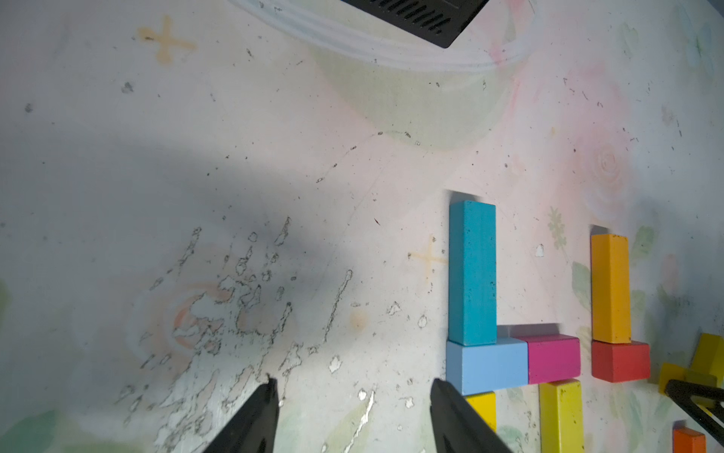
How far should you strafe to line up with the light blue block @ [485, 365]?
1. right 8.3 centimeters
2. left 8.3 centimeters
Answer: 1. right 8.3 centimeters
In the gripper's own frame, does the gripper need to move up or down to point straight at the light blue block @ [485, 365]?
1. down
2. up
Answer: 1. down
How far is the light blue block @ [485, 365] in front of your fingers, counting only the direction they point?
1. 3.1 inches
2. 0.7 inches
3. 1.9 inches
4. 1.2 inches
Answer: 3. 1.9 inches
